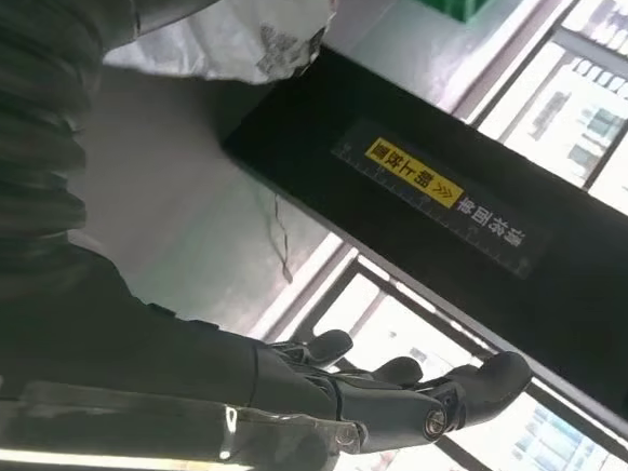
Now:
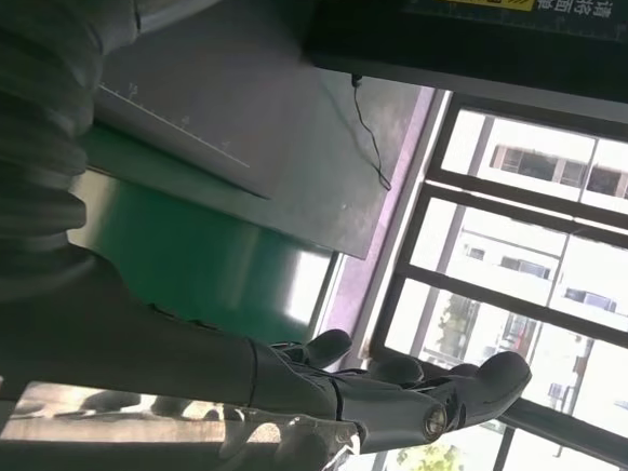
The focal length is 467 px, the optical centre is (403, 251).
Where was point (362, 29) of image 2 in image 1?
[288, 154]
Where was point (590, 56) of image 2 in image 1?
[487, 277]
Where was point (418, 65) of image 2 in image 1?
[329, 216]
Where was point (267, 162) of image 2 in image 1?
[137, 244]
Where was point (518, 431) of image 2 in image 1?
out of view
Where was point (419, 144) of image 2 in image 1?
hidden
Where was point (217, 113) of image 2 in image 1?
[82, 193]
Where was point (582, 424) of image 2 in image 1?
out of view
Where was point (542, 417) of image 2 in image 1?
out of view
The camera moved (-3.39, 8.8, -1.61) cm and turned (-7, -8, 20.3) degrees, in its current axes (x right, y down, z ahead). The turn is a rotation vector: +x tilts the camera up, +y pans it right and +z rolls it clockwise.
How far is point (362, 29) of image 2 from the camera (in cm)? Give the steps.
Match in image 1: (288, 154)
Lens distortion: small
With the camera's turn undone = (288, 154) rotated by (7, 8, -20.3) degrees = (316, 133)
Parallax in y = 133 - 29 = 104 px
Pixels from centre = 133 - 251 = -118 px
Depth = (focal length * move down - pixels from centre * move ahead) / parallax = (467 * 8.8 - (-118) * (-1.61)) / 104 = (4109.6 - 189.98) / 104 = 3919.62 / 104 = 37.7 cm
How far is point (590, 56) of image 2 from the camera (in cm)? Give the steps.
Match in image 1: (487, 277)
Lens distortion: small
With the camera's turn undone = (487, 277) rotated by (7, 8, -20.3) degrees = (550, 177)
Parallax in y = 177 - 56 = 121 px
Pixels from centre = 177 - 251 = -74 px
Depth = (focal length * move down - pixels from centre * move ahead) / parallax = (467 * 8.8 - (-74) * (-1.61)) / 121 = (4109.6 - 119.14) / 121 = 3990.46 / 121 = 33.0 cm
